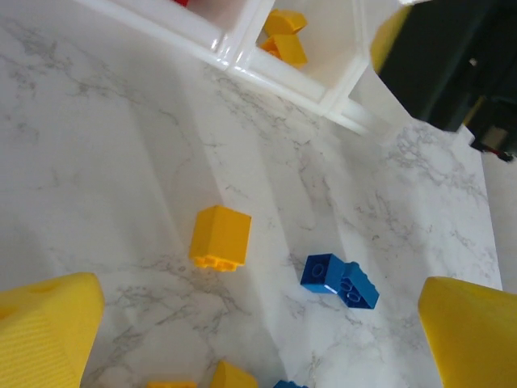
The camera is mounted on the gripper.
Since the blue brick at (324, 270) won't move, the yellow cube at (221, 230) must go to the right in the image to meet it.
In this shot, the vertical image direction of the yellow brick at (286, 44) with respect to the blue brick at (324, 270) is up.
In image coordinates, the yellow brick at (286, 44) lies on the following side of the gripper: right.
